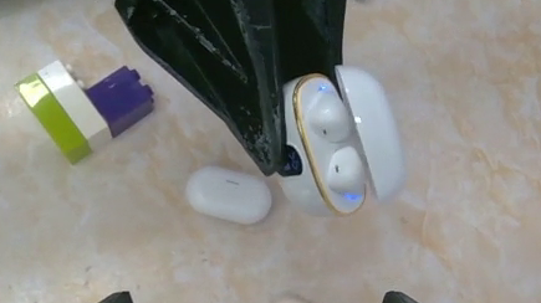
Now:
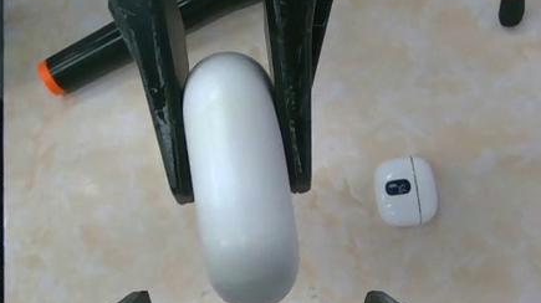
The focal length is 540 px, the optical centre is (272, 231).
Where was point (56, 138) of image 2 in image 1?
out of view
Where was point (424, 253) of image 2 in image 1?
[302, 211]
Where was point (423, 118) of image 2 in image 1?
hidden
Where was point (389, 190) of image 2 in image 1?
hidden
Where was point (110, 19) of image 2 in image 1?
out of view
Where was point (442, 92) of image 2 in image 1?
hidden
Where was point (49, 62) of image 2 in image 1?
out of view
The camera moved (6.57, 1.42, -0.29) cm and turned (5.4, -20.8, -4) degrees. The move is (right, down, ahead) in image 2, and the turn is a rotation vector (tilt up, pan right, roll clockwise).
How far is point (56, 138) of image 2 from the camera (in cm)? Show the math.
Match in image 1: out of view, so can't triangulate
Depth ≈ 49.3 cm
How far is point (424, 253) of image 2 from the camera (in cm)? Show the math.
Match in image 1: (302, 211)
Lens distortion: small
Corrected for the turn = (302, 211) rotated by (-5.4, 20.8, 4) degrees = (512, 273)
Shift in x = 512 − 424 = 88 px
Pixels from centre = 512 − 272 = 240 px
Depth = (focal length × move right − pixels from centre × move ahead) / shift = (540 × 6.57 − 240 × (-0.29)) / 88 = (3547.8 − (-69.6)) / 88 = 3617.4 / 88 = 41.1 cm
